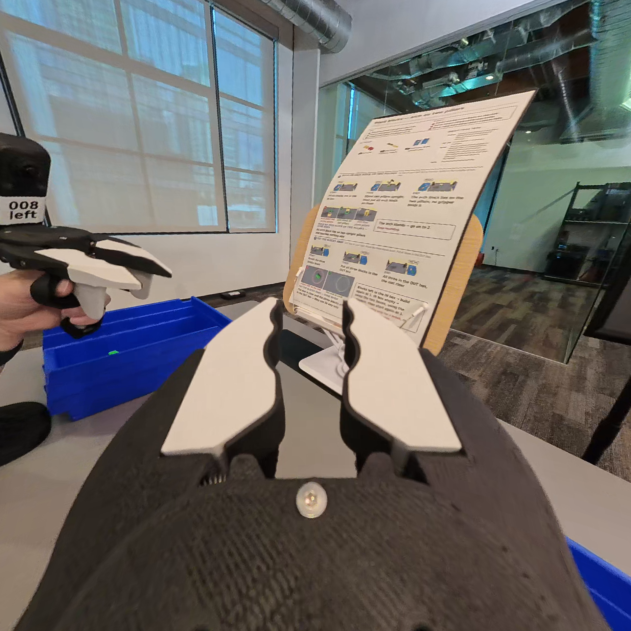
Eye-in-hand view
distance camera point x=333, y=336
Measure in m.
0.600
Measure the straight-line distance from point x=199, y=320 to the stand at pixel x=323, y=369. Measure in m.
0.342
How far away from the viewer does the stand at pixel x=323, y=369 sit? Measure in m.
0.576
Camera distance of point x=199, y=320? Measure in m.
0.670
At what distance from the camera does point x=395, y=472 appear? Measure in m.
0.065
Judging by depth only, is point x=437, y=346 nearer to the viewer than point x=188, y=76? Reply YES or NO.
YES.
is point x=250, y=75 nearer to camera compared to point x=342, y=100
Reply YES or NO.
YES.
Estimate the distance that separates point x=188, y=76 and point x=250, y=75. Measure in m.
0.713
